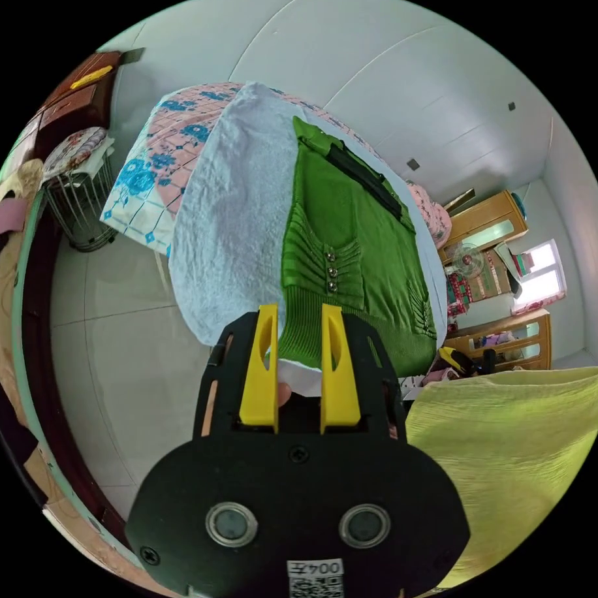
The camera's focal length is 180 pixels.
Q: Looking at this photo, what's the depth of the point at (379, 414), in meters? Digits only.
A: 0.06
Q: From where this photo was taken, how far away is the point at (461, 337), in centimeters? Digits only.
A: 243
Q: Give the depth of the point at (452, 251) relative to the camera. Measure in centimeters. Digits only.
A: 240
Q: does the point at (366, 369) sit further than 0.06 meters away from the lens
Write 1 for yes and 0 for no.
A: 1
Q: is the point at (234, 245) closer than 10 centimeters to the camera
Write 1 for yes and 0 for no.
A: 0
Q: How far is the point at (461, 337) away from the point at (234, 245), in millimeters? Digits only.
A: 3714
